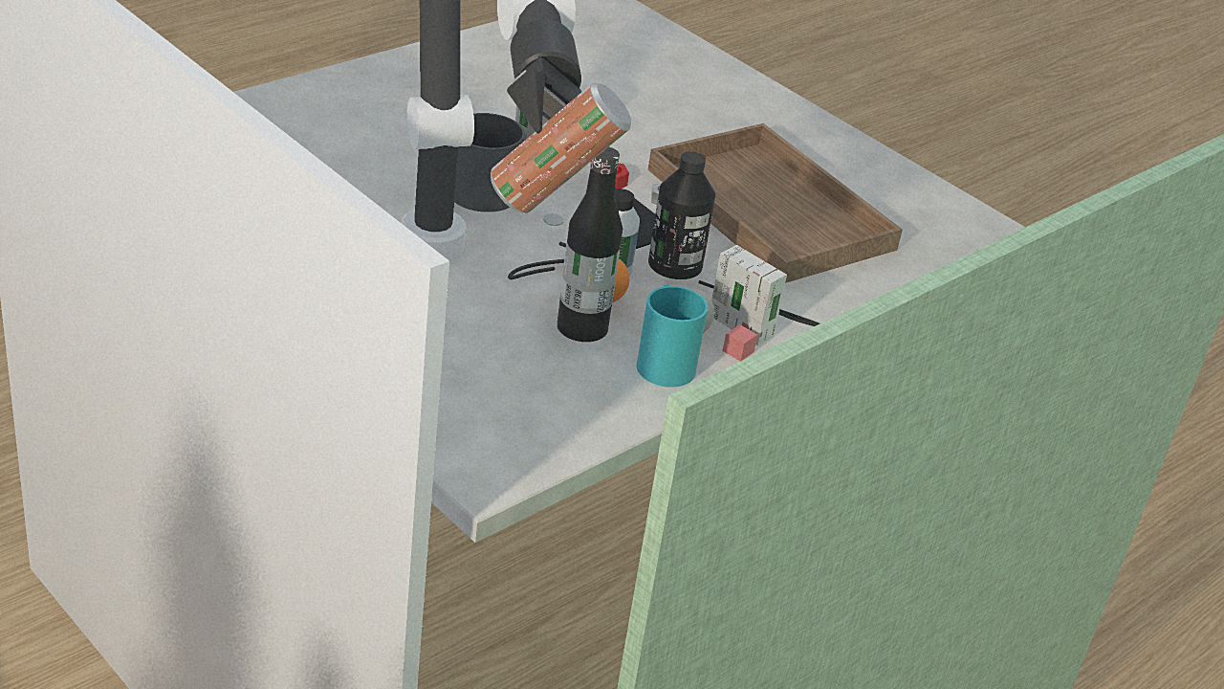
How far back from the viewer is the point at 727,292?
1990mm

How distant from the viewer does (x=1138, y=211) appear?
1.773 metres

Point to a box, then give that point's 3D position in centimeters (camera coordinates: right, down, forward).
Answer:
(748,293), at (15.7, -5.9, 196.6)

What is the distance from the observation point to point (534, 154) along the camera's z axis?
60.68 inches

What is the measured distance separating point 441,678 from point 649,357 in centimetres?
79.1

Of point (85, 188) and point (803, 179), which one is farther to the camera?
point (803, 179)

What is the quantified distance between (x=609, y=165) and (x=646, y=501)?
1091 millimetres

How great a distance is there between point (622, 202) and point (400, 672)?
0.617 metres

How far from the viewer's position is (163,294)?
185.8 cm

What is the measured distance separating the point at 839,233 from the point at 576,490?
24.22 inches

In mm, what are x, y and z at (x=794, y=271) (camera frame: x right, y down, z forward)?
(224, -90, 2099)

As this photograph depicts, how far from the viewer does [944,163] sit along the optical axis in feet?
12.764

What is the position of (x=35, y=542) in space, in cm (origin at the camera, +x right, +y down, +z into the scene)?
(-83.5, 28.6, 247.8)

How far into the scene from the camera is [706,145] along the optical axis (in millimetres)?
2315

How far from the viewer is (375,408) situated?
158.3 centimetres

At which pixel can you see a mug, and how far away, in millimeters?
(671,336), 1863 millimeters

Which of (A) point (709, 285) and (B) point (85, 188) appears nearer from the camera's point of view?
(B) point (85, 188)

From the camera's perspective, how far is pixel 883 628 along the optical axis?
1.887 m

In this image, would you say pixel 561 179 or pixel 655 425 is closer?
pixel 561 179
